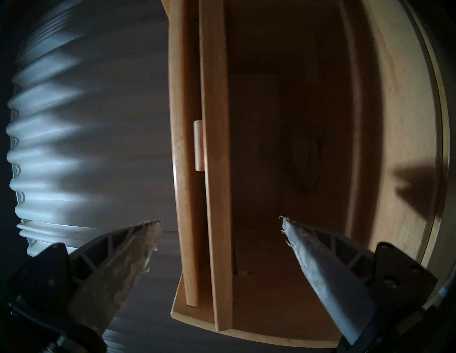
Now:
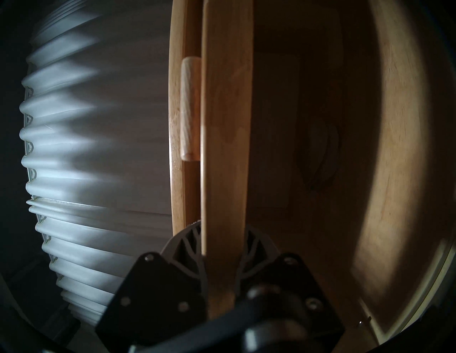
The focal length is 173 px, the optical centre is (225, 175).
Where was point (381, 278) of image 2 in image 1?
hidden
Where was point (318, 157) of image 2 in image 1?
[302, 165]
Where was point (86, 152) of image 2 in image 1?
[74, 173]
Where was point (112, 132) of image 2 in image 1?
[100, 152]
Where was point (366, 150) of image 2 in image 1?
[343, 156]
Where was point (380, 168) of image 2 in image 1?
[356, 171]
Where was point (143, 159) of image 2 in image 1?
[132, 176]
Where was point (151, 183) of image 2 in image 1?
[141, 200]
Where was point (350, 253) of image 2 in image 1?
hidden
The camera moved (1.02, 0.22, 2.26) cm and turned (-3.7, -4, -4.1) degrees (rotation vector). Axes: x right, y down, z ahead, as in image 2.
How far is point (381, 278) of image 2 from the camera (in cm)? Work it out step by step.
In image 1: hidden, so can't triangulate
Depth by eye ≈ 13.3 cm
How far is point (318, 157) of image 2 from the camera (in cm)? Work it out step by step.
In image 1: (302, 165)
Lens distortion: small
With the camera's turn undone = (302, 165) rotated by (3.7, 4, 4.1) degrees = (318, 159)
Shift in y = 159 - 157 = 2 px, too small to triangulate
Depth by eye ≈ 23.3 cm
